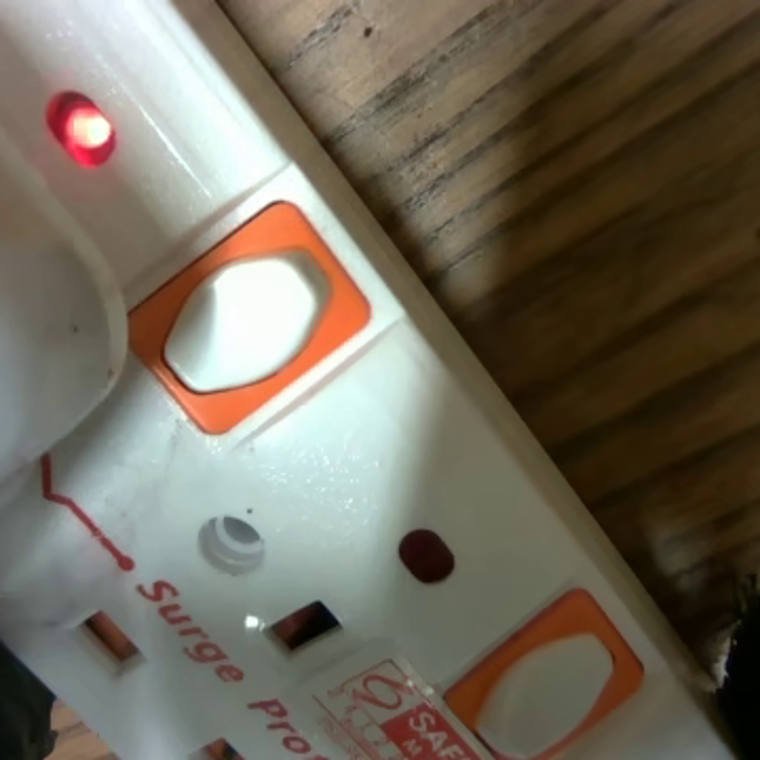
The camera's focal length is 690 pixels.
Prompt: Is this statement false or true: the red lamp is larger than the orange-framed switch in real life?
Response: false

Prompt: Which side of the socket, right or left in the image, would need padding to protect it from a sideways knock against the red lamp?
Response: left

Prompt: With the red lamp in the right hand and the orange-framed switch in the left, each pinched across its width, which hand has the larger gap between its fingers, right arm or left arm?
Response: left arm

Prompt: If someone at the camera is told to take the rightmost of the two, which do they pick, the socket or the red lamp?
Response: the socket

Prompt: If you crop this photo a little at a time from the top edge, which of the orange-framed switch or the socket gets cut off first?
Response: the orange-framed switch

